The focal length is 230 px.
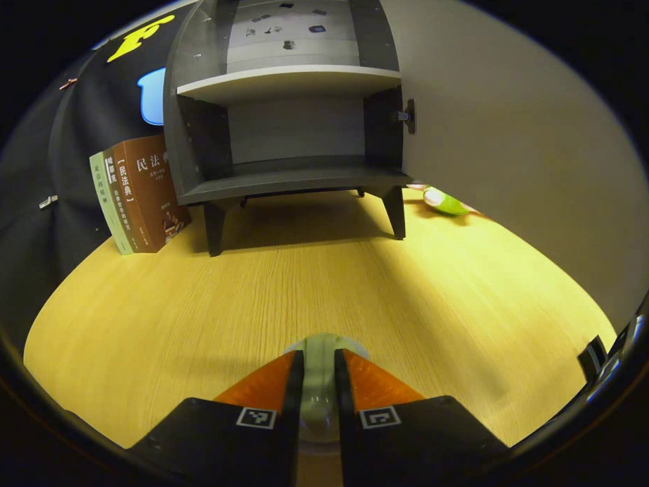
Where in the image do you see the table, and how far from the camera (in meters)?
(304, 286), 0.303 meters

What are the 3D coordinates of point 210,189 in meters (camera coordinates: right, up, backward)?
(-0.170, 0.092, -0.298)

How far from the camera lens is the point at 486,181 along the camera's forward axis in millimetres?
156

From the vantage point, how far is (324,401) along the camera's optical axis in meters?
0.09

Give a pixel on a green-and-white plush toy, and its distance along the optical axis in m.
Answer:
(446,201), 0.460 m

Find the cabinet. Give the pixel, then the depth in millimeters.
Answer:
(290,125), 469 millimeters

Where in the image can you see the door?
[515, 165]

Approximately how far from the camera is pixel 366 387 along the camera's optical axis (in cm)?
9.0

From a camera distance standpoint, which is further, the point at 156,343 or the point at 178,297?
the point at 178,297

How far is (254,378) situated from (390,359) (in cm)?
15.4

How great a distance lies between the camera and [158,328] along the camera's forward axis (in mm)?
219

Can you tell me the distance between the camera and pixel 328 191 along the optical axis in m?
0.67

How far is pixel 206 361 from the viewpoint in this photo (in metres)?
0.19

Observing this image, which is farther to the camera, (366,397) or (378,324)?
(378,324)

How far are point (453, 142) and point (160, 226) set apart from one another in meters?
0.56

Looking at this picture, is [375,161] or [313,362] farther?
[375,161]

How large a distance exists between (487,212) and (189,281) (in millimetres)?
405

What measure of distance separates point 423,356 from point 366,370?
12.8 cm

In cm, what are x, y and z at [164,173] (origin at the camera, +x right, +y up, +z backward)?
(-37.2, 18.8, -40.6)

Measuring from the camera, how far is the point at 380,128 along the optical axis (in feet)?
1.25

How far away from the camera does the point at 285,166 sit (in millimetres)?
410
